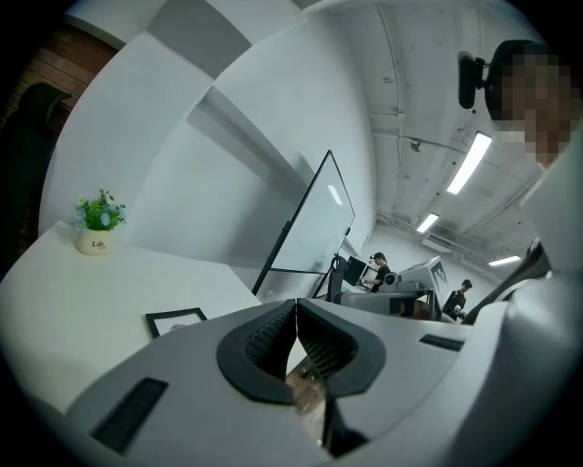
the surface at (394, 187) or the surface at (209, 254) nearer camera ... The surface at (209, 254).
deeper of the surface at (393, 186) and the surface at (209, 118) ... The surface at (393, 186).
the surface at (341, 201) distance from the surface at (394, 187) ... 248 cm.
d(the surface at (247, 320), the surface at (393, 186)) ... 371 cm.
